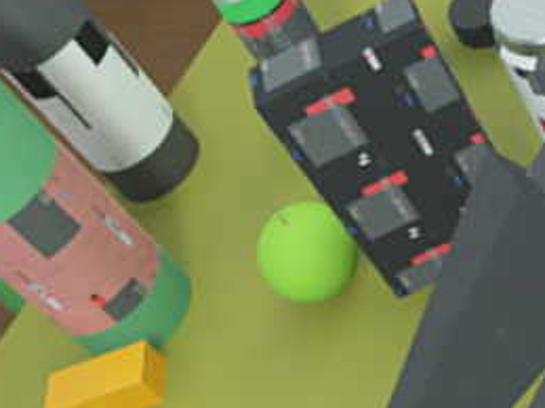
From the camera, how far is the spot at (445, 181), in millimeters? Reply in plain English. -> Roughly 670 millimetres.
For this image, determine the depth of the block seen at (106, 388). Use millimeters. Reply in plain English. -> That's 780 millimetres.
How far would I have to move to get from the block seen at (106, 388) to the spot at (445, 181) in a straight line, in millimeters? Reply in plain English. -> I'd say 273 millimetres.
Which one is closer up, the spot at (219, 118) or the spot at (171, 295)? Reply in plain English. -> The spot at (171, 295) is closest.
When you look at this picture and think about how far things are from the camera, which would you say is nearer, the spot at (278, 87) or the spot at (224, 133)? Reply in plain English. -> Closer: the spot at (278, 87)
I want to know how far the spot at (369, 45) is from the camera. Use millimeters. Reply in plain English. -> Looks like 604 millimetres.
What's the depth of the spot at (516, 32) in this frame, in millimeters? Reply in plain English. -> The spot at (516, 32) sits about 663 millimetres away.
